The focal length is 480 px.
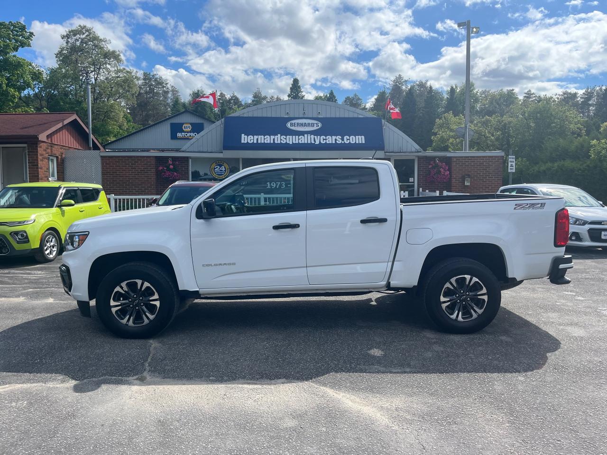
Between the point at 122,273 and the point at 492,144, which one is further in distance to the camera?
the point at 492,144

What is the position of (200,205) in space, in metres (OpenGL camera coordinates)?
(-1.08, 0.23, -5.03)

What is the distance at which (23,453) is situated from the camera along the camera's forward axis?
9.79 feet

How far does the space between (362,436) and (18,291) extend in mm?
6380

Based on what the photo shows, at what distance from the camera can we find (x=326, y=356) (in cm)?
458

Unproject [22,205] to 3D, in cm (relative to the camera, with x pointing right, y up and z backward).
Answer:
(-599, 46, -1027)

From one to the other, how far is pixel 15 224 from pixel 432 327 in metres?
8.06

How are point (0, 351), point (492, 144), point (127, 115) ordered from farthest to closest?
1. point (127, 115)
2. point (492, 144)
3. point (0, 351)

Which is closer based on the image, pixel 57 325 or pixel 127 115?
pixel 57 325

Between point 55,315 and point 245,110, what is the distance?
1533 cm

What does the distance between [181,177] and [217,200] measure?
13.4m

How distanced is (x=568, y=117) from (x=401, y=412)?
49968 millimetres

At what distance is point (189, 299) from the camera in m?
5.63

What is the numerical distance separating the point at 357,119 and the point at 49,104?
41574mm

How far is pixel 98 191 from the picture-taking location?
1213 cm

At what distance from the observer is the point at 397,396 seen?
374 centimetres

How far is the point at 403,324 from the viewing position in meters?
5.55

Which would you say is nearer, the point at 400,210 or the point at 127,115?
the point at 400,210

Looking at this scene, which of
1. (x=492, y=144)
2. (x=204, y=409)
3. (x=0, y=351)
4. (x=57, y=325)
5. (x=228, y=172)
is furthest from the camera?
(x=492, y=144)

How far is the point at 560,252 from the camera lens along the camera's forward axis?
5172mm

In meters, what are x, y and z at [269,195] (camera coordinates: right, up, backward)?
(-0.37, 0.35, -5.17)

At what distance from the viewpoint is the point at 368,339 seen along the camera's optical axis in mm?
5039

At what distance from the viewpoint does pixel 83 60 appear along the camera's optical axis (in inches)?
2057
